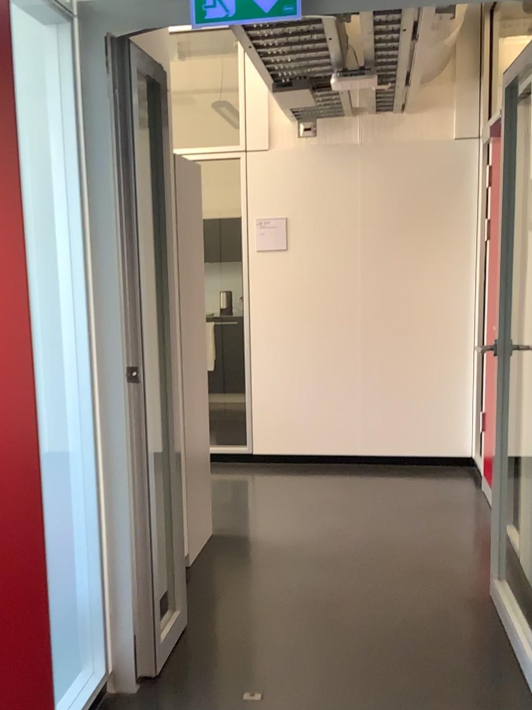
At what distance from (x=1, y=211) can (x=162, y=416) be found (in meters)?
1.27

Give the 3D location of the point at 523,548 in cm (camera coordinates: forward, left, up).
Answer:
(274, -82, -62)

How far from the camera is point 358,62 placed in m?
3.92

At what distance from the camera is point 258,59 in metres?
3.90

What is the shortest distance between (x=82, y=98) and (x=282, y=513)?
2845 mm

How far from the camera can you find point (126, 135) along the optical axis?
2741mm

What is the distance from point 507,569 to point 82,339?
1.65 m

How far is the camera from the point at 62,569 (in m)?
2.43

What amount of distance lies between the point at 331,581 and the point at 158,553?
3.27 ft

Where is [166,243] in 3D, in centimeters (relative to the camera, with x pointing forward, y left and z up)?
(329, 38, 42)

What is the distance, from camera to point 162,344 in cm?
314

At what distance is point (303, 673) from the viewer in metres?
2.91

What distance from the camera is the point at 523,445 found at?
2.69 metres

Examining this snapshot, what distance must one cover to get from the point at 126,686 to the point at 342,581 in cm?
127

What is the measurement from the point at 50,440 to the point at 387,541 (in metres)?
2.24

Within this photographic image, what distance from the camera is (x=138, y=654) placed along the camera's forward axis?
286cm

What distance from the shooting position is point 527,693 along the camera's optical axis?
9.03 feet

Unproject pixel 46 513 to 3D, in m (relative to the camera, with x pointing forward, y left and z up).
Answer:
(2.33, 0.61, -0.44)
